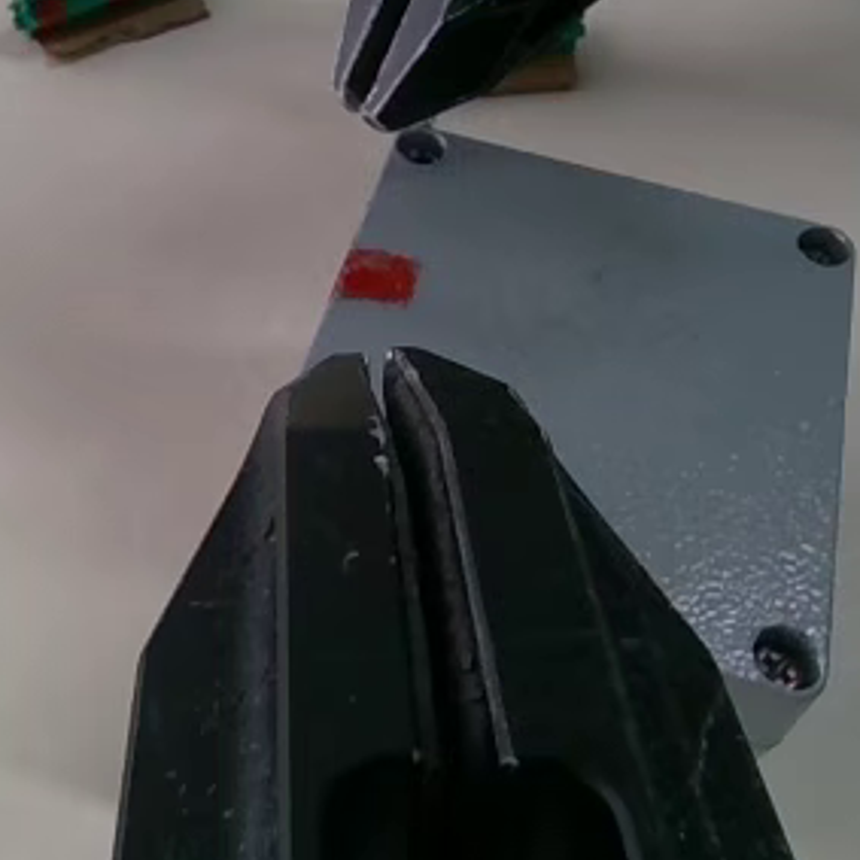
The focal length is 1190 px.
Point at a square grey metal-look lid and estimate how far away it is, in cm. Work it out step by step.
Position in the image: (670, 326)
Opposite edges: (399, 147), (836, 524)
Size in pixels = √((836 − 399)² + (524 − 147)²) = 577 px
Real size ≈ 8.0 cm
Distance from the camera = focal length × real size / size in pixels = 1190 × 8.0 / 577 = 16.5 cm
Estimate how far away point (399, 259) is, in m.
0.170
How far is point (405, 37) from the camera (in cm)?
16.9
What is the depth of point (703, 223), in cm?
17.5
